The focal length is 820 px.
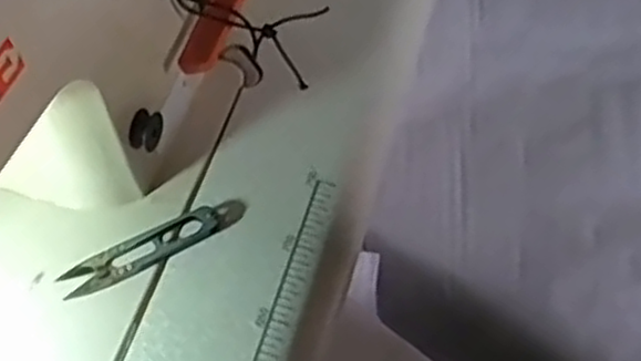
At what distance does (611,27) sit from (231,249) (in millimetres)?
563

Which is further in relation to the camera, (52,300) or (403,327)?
(403,327)

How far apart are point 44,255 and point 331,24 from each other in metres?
0.311

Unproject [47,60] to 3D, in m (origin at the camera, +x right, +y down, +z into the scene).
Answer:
(-0.128, -0.056, 0.376)

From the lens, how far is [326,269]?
0.520 m

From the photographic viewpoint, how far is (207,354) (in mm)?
470

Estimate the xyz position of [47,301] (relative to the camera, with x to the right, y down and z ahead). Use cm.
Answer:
(-16.6, 7.4, 49.0)

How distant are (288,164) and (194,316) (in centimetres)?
12.5

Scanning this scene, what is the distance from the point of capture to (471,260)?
741 millimetres

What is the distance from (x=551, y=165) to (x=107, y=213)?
454mm

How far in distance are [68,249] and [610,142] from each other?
0.544m

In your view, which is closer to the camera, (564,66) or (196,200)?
(196,200)

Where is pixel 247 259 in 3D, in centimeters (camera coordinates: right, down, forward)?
(-4.5, 4.9, 50.5)

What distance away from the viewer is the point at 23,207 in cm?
52.4

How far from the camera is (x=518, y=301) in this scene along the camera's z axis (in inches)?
28.89

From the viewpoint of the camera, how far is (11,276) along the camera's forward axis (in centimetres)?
49.9

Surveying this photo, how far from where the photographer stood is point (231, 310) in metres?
0.485

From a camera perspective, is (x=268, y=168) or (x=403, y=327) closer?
(x=268, y=168)

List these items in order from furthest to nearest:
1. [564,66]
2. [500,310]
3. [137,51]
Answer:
[564,66] → [500,310] → [137,51]

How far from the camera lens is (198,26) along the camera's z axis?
508 millimetres

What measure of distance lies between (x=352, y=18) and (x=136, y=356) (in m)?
0.361

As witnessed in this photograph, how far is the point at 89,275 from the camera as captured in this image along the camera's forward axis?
496 mm

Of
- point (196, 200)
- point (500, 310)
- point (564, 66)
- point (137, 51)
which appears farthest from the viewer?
point (564, 66)
